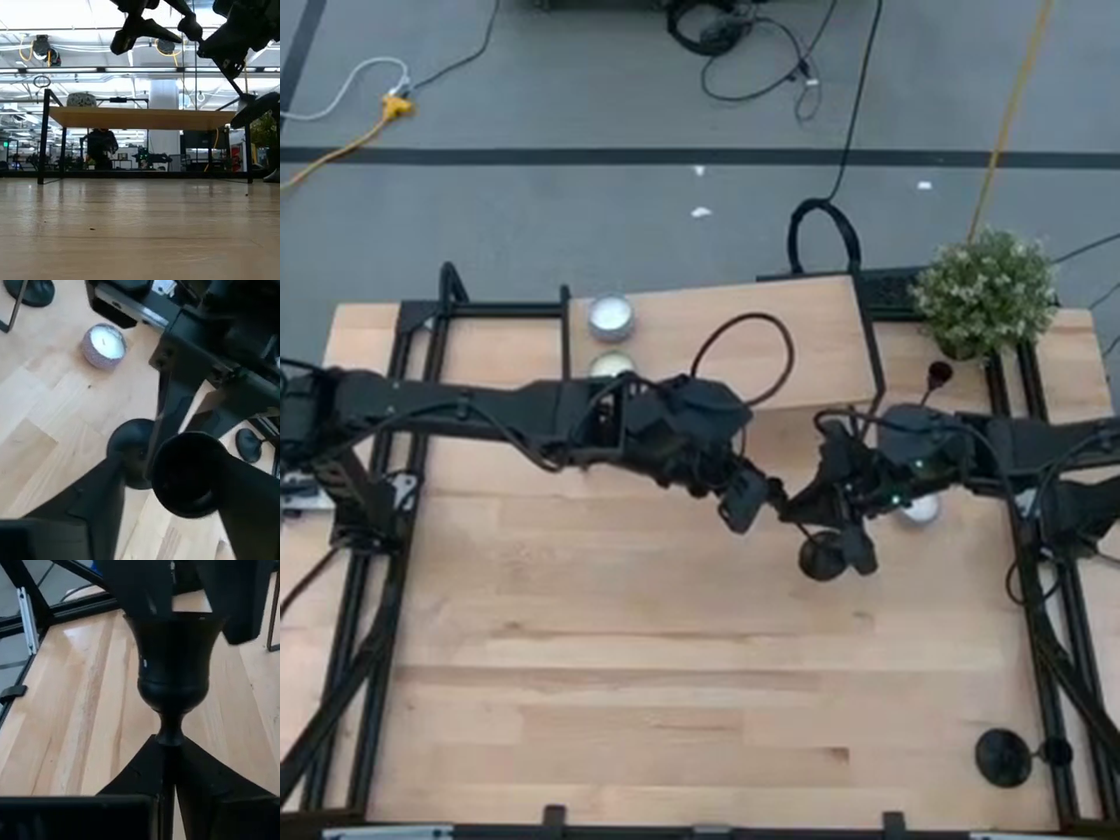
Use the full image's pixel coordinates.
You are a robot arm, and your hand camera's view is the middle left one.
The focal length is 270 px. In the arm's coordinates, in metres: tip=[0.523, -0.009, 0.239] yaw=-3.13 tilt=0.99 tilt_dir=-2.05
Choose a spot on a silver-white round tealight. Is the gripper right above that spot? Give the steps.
Silver-white round tealight: at (104, 346)
Where the gripper would land: (165, 458)
Gap right in the picture: about 0.058 m, ignoring height (the point only appears left of the landing spot because of the viewpoint)
Gap up in the picture: about 0.218 m
Picture right, in the arm's axes = (cos(yaw), sin(yaw)) = (cos(-3.13), sin(-3.13)) = (-1.000, -0.012)
Picture up, in the arm's axes = (-sin(yaw), cos(yaw)) = (0.012, -1.000)
Move = gap right * picture right + gap up * picture up = 0.058 * (-1.000, -0.012) + 0.218 * (0.012, -1.000) = (-0.055, -0.219) m
Target = tip + move = (0.523, -0.009) + (-0.055, -0.219) = (0.468, -0.228) m
Distance to move = sqrt((-0.055)^2 + (-0.219)^2) = 0.226 m
Lined up (within 0.02 m)? 0.226 >= 0.02, so no
